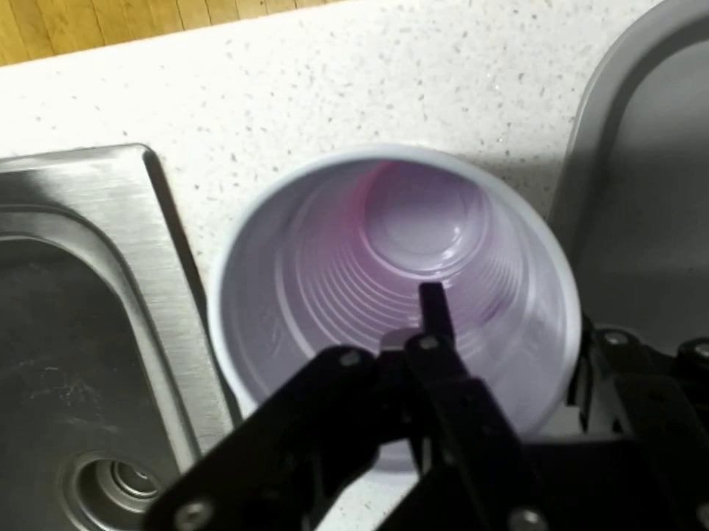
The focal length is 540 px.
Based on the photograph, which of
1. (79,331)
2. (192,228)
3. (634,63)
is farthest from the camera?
(79,331)

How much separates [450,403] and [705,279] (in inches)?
7.38

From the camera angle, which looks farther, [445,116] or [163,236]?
[163,236]

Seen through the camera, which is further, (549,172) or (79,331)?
(79,331)

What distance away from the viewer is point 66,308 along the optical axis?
45.9cm

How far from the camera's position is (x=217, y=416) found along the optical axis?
0.989ft

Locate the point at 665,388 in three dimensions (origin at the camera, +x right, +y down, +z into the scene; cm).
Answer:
(5.7, 2.3, 9.5)

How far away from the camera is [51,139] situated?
0.265 meters

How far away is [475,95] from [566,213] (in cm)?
6.2

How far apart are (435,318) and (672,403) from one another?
6.5 centimetres

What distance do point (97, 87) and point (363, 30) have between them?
12.4 centimetres

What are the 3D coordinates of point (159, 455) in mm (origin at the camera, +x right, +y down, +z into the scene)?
(-176, 172, 505)

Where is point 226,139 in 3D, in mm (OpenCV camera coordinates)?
(-58, -57, 248)

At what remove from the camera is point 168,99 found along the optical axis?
0.247m

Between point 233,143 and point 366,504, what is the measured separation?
0.209 m

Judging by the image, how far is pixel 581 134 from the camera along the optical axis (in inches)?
7.88

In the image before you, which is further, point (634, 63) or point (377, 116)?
point (377, 116)

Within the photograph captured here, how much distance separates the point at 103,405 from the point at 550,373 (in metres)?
0.454

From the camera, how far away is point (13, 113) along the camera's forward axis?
264 mm

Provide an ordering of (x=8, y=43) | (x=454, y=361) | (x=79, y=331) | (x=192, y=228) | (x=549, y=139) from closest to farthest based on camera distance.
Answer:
(x=454, y=361) → (x=549, y=139) → (x=192, y=228) → (x=79, y=331) → (x=8, y=43)

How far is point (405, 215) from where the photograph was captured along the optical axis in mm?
235

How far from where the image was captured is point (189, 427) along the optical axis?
1.015ft

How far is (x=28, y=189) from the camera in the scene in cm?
27.5
